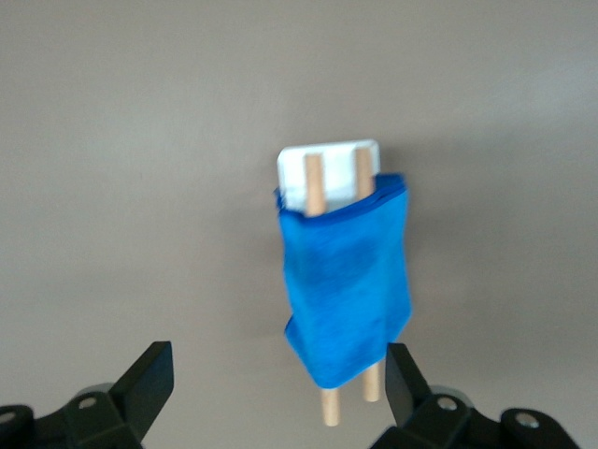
Query: what depth is the towel @ (347, 291) at
I need it in cm. Number only.
Result: 29.4
Query: I need the actual distance from pixel (491, 203) to the towel @ (347, 291), not the on-screen one. I need it in cm. Number only.
Result: 22.1
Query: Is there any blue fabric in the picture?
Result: Yes, there is a piece of blue fabric in the picture.
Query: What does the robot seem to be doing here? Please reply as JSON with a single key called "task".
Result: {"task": "reaching toward a blue cloth draped over a white object with wooden sticks"}
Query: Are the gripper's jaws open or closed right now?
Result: The gripper's jaws are open.
Query: I want to know how far pixel (386, 341) is from the camera. I need it in cm. Number only.
Result: 32.9
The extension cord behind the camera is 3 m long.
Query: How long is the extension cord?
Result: 3 m
